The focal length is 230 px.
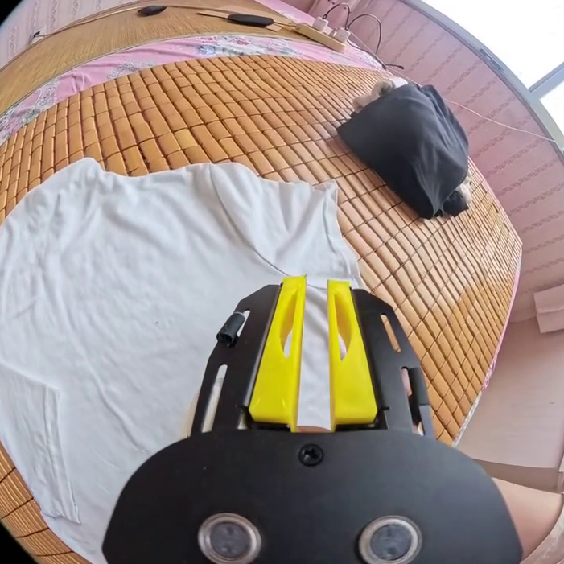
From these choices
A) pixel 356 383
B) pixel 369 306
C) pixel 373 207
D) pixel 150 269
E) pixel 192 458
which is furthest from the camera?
pixel 373 207

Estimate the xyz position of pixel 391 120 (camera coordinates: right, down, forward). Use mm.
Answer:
(181, -285, 306)

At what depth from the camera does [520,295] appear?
1026 millimetres

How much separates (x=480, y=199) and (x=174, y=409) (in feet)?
2.975

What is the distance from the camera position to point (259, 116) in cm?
33.7

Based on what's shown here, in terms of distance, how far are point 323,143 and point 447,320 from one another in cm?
38.7

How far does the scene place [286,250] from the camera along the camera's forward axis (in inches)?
10.25

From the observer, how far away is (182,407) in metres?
0.182

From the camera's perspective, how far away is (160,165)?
0.259 metres

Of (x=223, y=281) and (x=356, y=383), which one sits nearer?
(x=356, y=383)

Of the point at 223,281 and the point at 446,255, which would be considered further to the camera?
the point at 446,255

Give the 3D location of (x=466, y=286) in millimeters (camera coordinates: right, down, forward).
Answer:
(374, 10, 366)

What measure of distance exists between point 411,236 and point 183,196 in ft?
1.166

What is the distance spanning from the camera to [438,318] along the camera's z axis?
31.6cm

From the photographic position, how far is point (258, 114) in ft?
1.116

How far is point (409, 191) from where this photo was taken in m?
0.354

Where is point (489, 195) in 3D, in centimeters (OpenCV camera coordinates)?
(76.3, -33.1, 57.9)

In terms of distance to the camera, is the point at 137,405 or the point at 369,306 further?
the point at 137,405

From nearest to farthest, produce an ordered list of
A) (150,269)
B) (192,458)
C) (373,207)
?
(192,458) < (150,269) < (373,207)

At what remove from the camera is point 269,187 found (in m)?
0.282

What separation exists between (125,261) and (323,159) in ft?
1.066

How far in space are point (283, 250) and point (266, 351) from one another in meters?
0.188

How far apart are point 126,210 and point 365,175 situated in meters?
0.372
